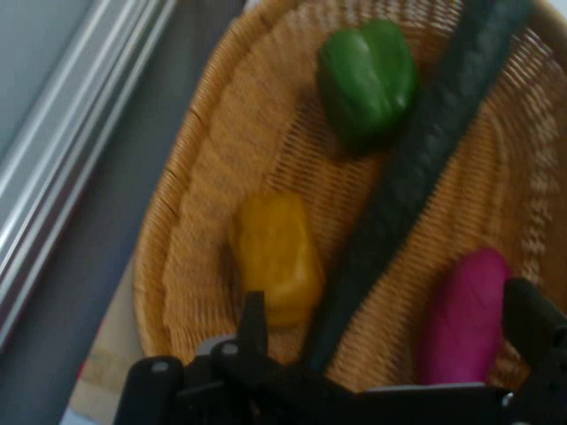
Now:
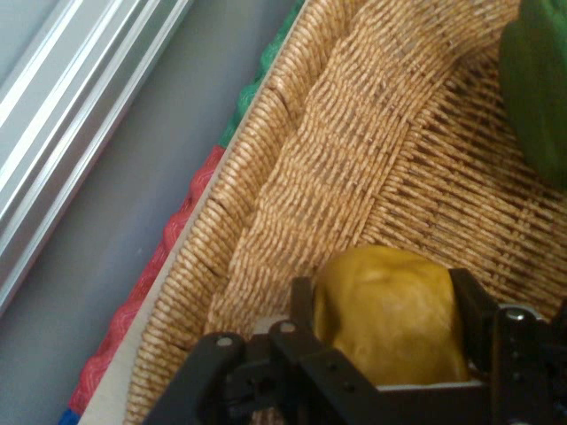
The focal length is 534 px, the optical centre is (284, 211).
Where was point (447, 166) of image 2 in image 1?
[302, 152]
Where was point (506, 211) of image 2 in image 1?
[335, 170]
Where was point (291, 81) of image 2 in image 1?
[202, 107]
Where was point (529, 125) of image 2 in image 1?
[336, 120]
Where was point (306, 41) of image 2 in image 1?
[207, 86]
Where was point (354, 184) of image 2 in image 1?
[250, 168]
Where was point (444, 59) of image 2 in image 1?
[293, 94]
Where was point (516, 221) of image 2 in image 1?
[341, 175]
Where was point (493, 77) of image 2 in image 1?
[321, 101]
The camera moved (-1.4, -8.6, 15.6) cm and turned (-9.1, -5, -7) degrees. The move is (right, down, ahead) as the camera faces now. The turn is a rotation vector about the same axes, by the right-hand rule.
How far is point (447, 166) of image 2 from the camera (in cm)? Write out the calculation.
Same point in image 1: (302, 152)
Lens distortion: small
Corrected for the turn = (302, 152) rotated by (9.1, 5, 7) degrees = (363, 69)
Disparity in y = 69 - 166 = -97 px
Pixels from centre = 69 - 211 = -142 px
Depth = (focal length * move down - pixels from centre * move ahead) / disparity = (534 * (-8.6) - (-142) * 15.6) / (-97) = (-4592.4 - (-2215.2)) / (-97) = -2377.2 / (-97) = 24.5 cm
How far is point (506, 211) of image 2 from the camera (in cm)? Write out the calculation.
Same point in image 1: (335, 170)
Lens distortion: small
Corrected for the turn = (335, 170) rotated by (9.1, 5, 7) degrees = (395, 92)
Disparity in y = 92 - 211 = -119 px
Pixels from centre = 92 - 211 = -119 px
Depth = (focal length * move down - pixels from centre * move ahead) / disparity = (534 * (-8.6) - (-119) * 15.6) / (-119) = (-4592.4 - (-1856.4)) / (-119) = -2736 / (-119) = 23.0 cm
